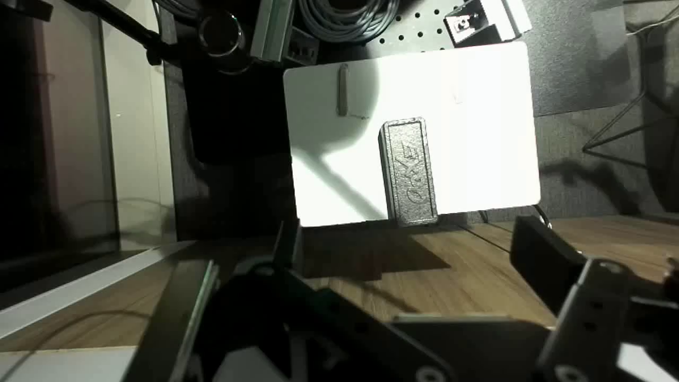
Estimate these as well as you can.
**Is the eraser wider than 10 centimetres in width?
1) Yes
2) No**
2

**Which 3D move takes the eraser seen at [410, 172] to the white tray seen at [488, 170], stated as camera left/right, up/down and forward/back distances?
1) left 9.7 centimetres, then up 0.3 centimetres, then forward 0.9 centimetres
2) right 9.7 centimetres, then up 0.3 centimetres, then forward 0.9 centimetres**
2

